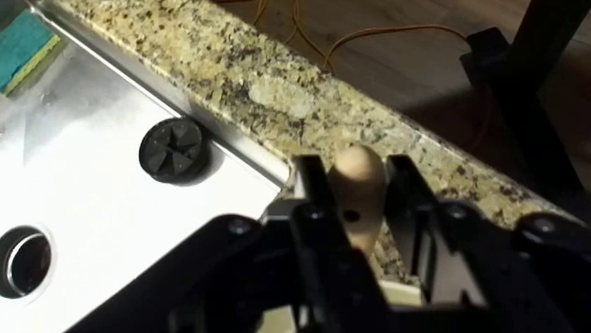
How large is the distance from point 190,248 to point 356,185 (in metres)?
0.07

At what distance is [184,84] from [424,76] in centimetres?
100.3

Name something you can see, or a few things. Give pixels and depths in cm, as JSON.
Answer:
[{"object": "green sponge", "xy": [16, 51], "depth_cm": 70.1}, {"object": "spoon", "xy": [359, 179], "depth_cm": 16.2}, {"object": "black stopper", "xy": [174, 150], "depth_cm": 62.2}, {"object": "steel sink", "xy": [104, 229], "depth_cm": 63.9}]

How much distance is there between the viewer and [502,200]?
0.42 metres

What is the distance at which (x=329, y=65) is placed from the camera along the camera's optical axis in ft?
4.69

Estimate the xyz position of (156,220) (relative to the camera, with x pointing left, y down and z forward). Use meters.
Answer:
(0.169, 0.065, 0.631)

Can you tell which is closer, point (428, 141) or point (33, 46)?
point (428, 141)

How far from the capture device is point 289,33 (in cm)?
147.4

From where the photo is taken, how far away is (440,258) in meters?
0.12

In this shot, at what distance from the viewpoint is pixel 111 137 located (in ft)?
2.20

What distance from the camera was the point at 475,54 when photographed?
1.29 m

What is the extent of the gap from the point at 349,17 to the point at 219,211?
0.99 m

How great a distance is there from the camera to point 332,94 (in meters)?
0.47

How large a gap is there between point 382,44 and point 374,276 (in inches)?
54.55

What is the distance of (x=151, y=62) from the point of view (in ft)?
1.66

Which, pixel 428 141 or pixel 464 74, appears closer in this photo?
pixel 428 141

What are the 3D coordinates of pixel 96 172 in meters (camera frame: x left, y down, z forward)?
(0.257, 0.007, 0.662)

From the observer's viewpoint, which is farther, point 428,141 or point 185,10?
point 185,10
